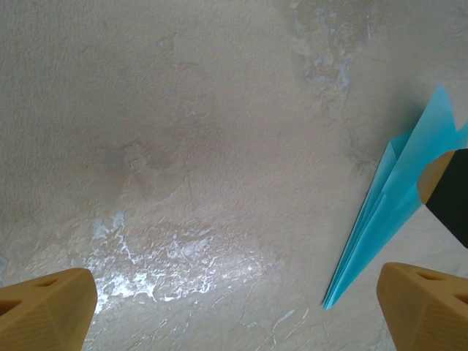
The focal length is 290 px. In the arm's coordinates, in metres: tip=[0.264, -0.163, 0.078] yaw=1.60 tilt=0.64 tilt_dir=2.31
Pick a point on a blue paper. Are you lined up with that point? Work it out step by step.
Blue paper: pixel (392, 200)
Spot straight below the gripper: (173, 233)
Offset right in the image ≈ 0.181 m
Offset up in the image ≈ 0.005 m
Image right, in the arm's axes = (cos(yaw), sin(yaw)) = (cos(1.60), sin(1.60)) = (-0.029, 1.000)
Image up, in the arm's axes = (-sin(yaw), cos(yaw)) = (-1.000, -0.029)
Move = offset right × image right + offset up × image up = 0.181 × (-0.029, 1.000) + 0.005 × (-1.000, -0.029) = (-0.010, 0.181) m
New position = tip + move = (0.264, -0.163) + (-0.010, 0.181) = (0.254, 0.018) m
Distance to move = √((-0.010)² + 0.181²) = 0.181 m
Lined up (within 0.02 m)? 0.181 ≥ 0.02, so no
